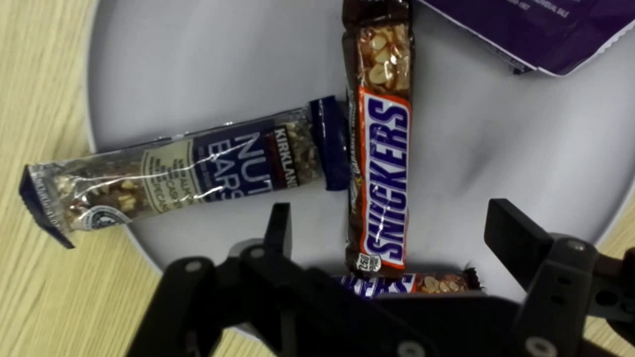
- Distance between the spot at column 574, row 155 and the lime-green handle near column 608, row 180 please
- No lime-green handle visible.
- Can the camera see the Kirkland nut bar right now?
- Yes.
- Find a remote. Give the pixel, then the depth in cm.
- Not in frame.
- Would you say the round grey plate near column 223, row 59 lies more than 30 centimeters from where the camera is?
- No.
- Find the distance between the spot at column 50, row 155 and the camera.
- 19.7 centimeters.
